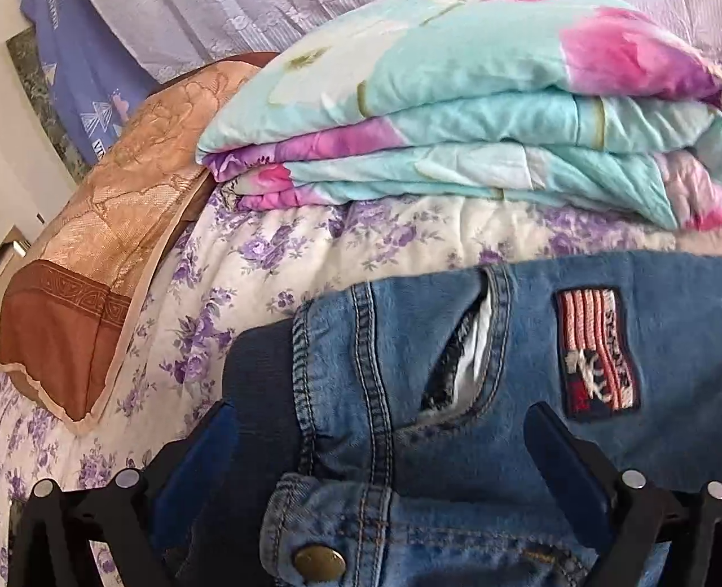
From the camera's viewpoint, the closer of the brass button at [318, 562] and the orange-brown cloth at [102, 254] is the brass button.
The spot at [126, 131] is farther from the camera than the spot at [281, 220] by 118 millimetres.
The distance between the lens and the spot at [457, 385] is 130 millimetres.
